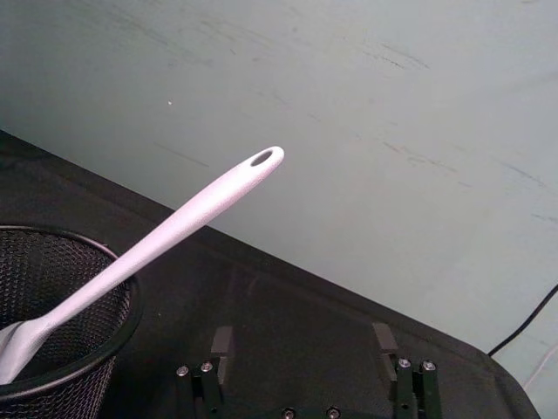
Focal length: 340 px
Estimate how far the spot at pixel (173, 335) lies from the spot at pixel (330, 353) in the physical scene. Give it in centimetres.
About 15.6 centimetres.
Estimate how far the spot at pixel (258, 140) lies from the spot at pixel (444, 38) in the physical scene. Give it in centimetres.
About 36.6 centimetres.
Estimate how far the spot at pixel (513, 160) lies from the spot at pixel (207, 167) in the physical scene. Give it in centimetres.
About 58.8 centimetres.
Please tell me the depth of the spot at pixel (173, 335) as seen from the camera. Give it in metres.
About 0.300 metres.
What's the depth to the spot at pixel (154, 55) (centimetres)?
About 64.8 centimetres.
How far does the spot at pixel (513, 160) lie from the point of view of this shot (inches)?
About 24.6 inches.
